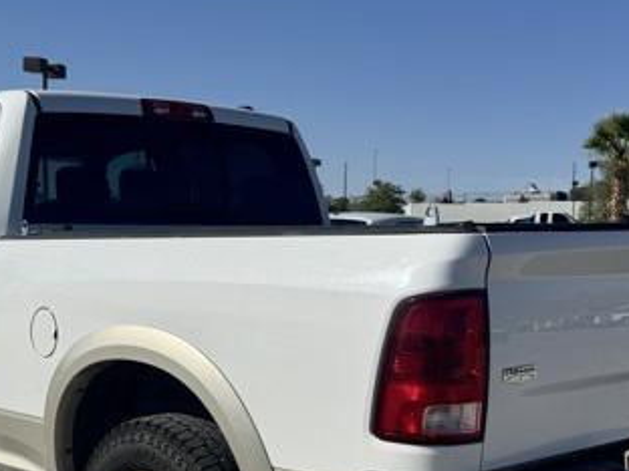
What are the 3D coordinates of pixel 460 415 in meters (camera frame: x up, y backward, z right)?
(-0.48, -2.85, 0.39)

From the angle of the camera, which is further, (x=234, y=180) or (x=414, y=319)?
(x=234, y=180)

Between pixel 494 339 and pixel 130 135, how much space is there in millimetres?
2351

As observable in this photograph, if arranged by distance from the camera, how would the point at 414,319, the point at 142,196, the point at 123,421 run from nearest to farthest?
the point at 414,319, the point at 123,421, the point at 142,196

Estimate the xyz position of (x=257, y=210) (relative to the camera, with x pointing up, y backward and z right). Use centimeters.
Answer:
(12, -509, -27)

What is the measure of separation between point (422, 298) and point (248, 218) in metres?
2.32

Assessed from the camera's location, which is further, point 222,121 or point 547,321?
point 222,121

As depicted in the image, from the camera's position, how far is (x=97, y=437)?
13.1 ft

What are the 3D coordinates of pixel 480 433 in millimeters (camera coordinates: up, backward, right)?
(-534, -2883, 447)

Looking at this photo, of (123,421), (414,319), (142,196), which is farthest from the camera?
(142,196)

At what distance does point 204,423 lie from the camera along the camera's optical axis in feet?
11.3

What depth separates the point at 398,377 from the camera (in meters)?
2.83

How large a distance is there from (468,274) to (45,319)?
1.72 meters

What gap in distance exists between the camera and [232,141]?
5.07 m

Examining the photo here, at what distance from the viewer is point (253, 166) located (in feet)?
16.8

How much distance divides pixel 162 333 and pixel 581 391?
1311mm

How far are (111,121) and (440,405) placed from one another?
2.39 m

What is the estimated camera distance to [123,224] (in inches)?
181

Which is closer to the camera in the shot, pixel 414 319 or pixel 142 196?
pixel 414 319

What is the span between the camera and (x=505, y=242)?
2.92 m

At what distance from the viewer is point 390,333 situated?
112 inches

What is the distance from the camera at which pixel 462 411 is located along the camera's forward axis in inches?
112

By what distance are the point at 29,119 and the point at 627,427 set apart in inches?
102
